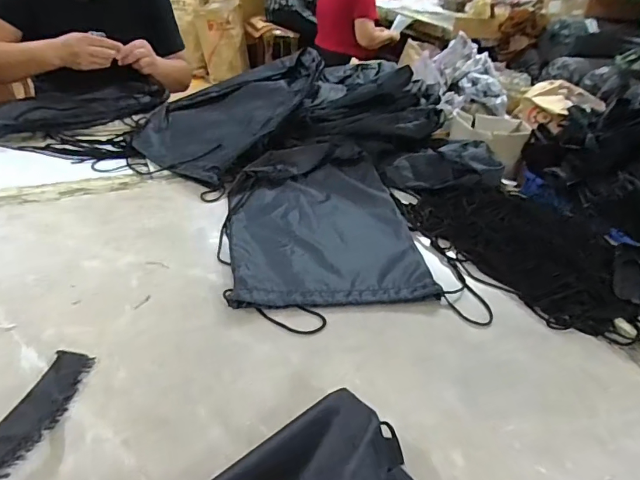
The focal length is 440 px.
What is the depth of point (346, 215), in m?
0.71
